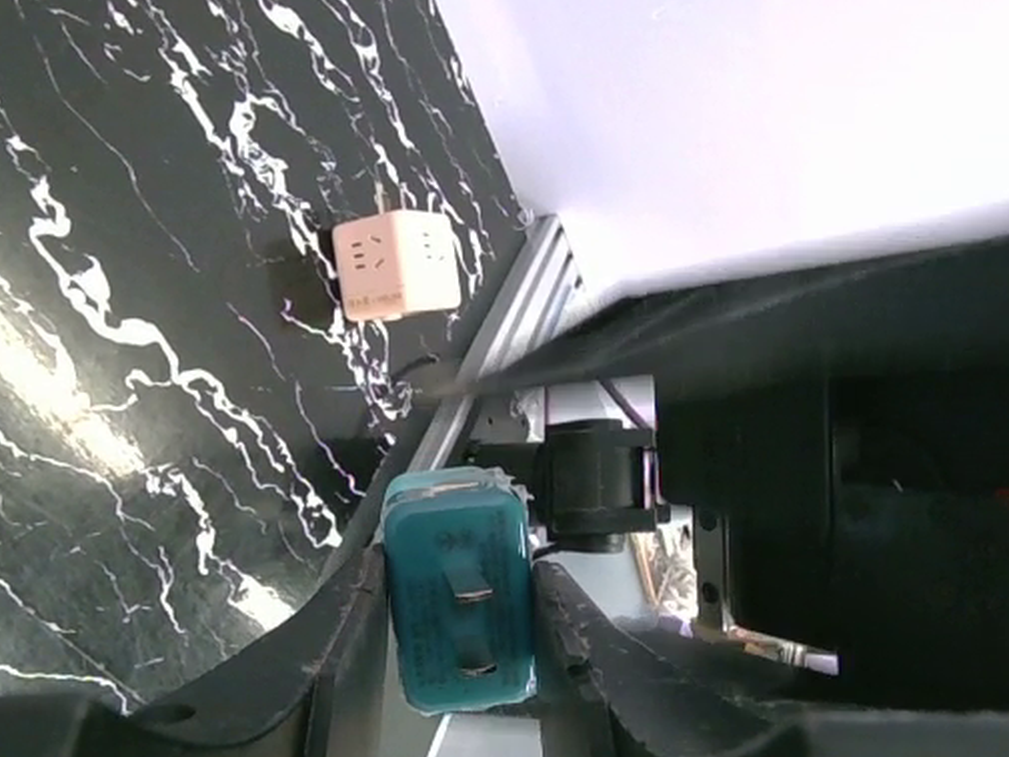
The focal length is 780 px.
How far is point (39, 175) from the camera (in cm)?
31.9
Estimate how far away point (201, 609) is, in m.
0.382
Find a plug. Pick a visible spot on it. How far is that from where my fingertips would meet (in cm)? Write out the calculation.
Where the fingertips would meet: pixel (463, 571), depth: about 14.9 cm
Plug: pixel (397, 261), depth: about 45.0 cm
Forward = object depth - fingertip depth = 45.0 - 14.9 = 30.1 cm
Right of the fingertips: about -4.2 cm
Down from the fingertips: about -13.9 cm
Straight-line distance = sqrt(forward^2 + right^2 + down^2) = sqrt(30.1^2 + (-4.2)^2 + (-13.9)^2) = 33.4 cm
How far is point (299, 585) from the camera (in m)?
0.442
